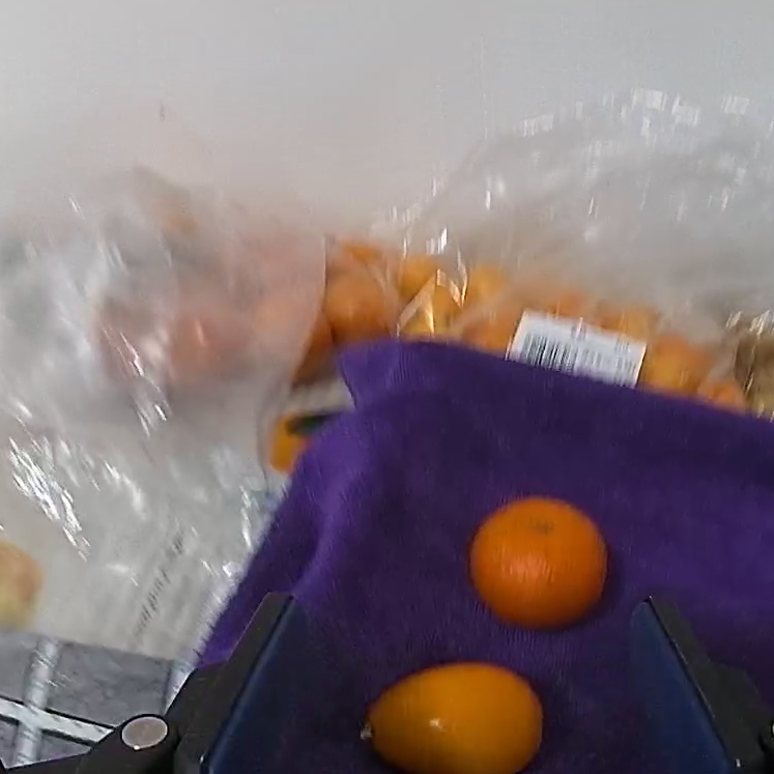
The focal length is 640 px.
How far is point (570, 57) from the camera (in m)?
0.288
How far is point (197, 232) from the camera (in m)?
0.244
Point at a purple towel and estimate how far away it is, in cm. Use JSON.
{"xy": [740, 510], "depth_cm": 24.3}
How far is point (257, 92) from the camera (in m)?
0.302
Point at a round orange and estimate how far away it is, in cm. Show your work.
Position in the image: (538, 564)
Edges: (468, 563), (608, 563)
Apparent size = 608 - 468 = 140 px
Actual size ≈ 4.2 cm
Depth = focal length · actual size / apparent size = 640 · 4.2 / 140 = 19.2 cm
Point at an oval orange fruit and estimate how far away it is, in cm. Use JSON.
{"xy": [457, 723], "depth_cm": 13.9}
